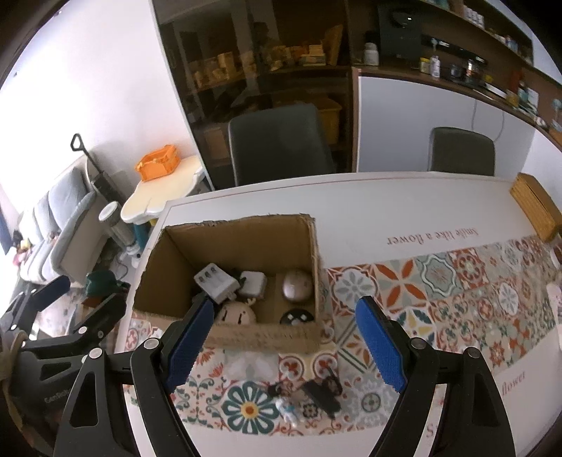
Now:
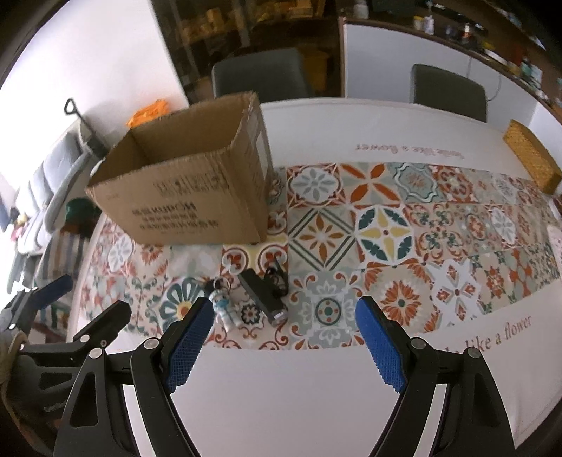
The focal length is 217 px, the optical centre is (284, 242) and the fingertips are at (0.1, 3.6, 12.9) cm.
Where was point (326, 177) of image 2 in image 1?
[364, 281]
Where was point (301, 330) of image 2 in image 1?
[351, 418]
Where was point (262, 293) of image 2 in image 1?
[316, 391]
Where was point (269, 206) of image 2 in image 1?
[318, 316]
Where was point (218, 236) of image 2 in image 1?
[271, 342]
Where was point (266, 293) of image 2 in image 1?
[319, 391]
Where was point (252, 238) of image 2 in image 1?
[305, 347]
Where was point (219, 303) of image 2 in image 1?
[288, 409]
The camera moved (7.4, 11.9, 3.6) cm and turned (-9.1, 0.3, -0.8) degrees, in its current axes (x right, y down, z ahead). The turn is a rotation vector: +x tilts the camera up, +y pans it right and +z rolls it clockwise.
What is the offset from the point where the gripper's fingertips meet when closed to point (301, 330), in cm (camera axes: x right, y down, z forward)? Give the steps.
Same point in image 1: (351, 418)
Lens distortion: too large to triangulate
Estimated depth ≈ 23.0 cm
Right of the camera ≈ 1.9 cm
Down from the camera ≈ 10.0 cm
From the fingertips = (right, down, depth) − fingertips = (1.9, 10.0, 23.0) − (0.1, 3.6, 12.9) = (1.8, 6.4, 10.1) cm
Between the fingers? no
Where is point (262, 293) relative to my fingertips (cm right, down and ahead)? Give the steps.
Same point in image 1: (316, 391)
Lens distortion: too large to triangulate
Estimated depth ≈ 22.9 cm
Right of the camera = (x − centre x) × depth ÷ focal length = (262 − 284) × 22.9 ÷ 217 = -2.3 cm
Down from the camera = (y − centre y) × depth ÷ focal length = (293 − 242) × 22.9 ÷ 217 = 5.4 cm
From the fingertips = (right, down, depth) − fingertips = (-2.3, 5.4, 22.9) − (0.1, 3.6, 12.9) = (-2.4, 1.8, 10.0) cm
Between the fingers? no
